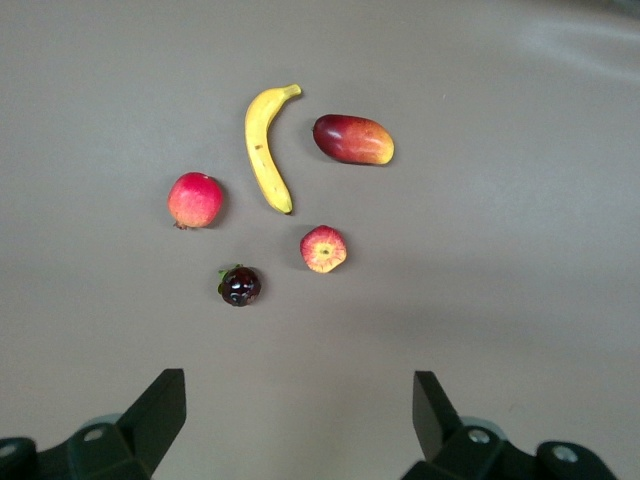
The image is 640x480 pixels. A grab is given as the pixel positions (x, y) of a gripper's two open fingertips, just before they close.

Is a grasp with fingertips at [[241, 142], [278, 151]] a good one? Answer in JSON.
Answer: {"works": true}

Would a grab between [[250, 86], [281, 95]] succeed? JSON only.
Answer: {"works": false, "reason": "finger_hits_object"}

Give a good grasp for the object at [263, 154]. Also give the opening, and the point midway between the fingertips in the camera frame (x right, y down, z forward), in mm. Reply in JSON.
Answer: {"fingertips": [[241, 145], [277, 148]], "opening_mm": 54, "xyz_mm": [-96, -147, 587]}

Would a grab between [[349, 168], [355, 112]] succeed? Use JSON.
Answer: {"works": true}

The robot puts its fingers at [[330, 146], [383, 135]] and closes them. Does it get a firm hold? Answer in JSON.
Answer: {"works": false, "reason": "too_narrow"}

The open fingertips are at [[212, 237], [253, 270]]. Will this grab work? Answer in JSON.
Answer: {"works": false, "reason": "finger_hits_object"}

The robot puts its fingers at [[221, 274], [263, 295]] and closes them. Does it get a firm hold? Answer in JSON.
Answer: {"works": true}

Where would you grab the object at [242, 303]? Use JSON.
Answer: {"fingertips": [[221, 268], [261, 300]]}

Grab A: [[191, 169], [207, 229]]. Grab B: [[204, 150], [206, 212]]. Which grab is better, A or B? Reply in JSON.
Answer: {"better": "A", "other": "finger_hits_object"}

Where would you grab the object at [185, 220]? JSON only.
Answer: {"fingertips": [[195, 168], [198, 230]]}

